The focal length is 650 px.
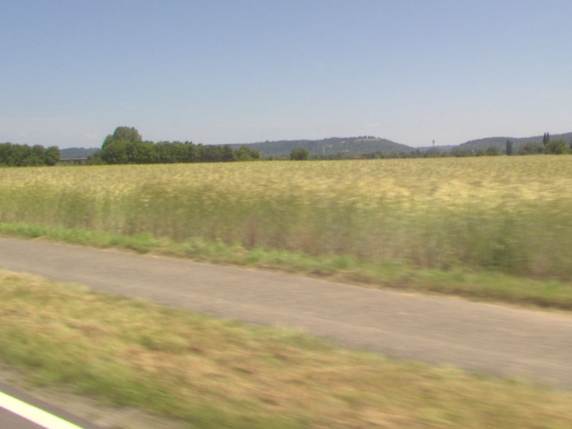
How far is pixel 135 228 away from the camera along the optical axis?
660 inches

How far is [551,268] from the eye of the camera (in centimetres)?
897

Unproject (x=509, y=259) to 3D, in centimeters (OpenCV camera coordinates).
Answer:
(339, 67, 952)

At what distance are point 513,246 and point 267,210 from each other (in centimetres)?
578

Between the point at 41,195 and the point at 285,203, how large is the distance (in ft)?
34.3

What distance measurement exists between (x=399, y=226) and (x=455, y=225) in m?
1.08

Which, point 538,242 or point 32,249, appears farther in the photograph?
point 32,249

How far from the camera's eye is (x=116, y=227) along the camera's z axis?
1760 centimetres

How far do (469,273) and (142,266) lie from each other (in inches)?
211

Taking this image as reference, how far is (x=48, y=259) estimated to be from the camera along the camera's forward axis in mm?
12269

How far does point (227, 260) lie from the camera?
11.3 meters

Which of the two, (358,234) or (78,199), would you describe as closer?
(358,234)

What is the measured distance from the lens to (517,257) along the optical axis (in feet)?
30.8

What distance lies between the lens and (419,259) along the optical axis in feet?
35.7

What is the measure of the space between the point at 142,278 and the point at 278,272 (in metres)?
1.95

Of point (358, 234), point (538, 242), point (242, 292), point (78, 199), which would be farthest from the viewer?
point (78, 199)

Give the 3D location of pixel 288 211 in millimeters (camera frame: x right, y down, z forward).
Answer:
(94, -61, 13247)

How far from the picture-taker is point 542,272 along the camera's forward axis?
9076 mm

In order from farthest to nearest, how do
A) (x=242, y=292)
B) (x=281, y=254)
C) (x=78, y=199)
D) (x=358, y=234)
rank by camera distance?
(x=78, y=199)
(x=358, y=234)
(x=281, y=254)
(x=242, y=292)

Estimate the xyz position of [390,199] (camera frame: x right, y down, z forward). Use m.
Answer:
(1.93, -0.27, 11.77)

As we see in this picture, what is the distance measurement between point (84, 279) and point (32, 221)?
10.3 metres

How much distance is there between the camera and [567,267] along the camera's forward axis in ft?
28.9

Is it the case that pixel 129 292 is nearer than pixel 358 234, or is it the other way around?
pixel 129 292
